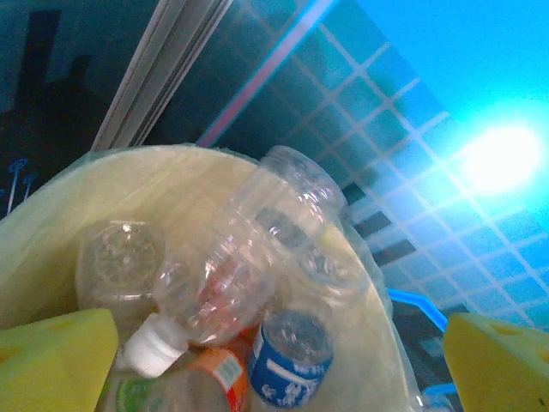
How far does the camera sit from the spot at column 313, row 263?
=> 0.296 m.
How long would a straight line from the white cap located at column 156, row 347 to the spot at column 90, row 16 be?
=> 0.223 m.
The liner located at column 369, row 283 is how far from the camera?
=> 0.267 m.
